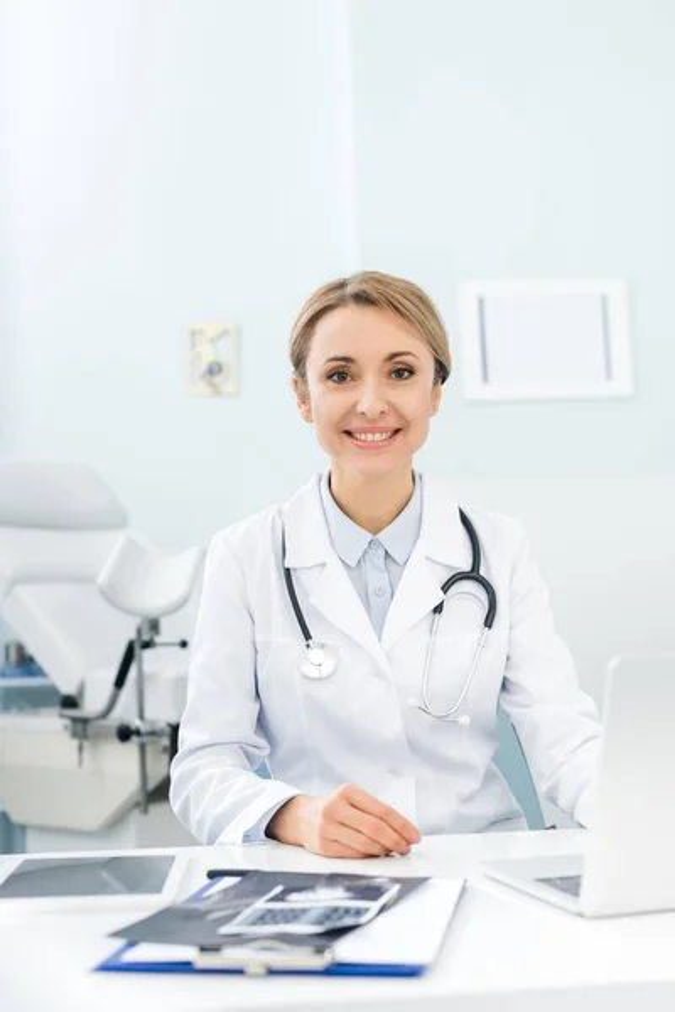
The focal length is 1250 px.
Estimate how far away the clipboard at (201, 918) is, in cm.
71.1
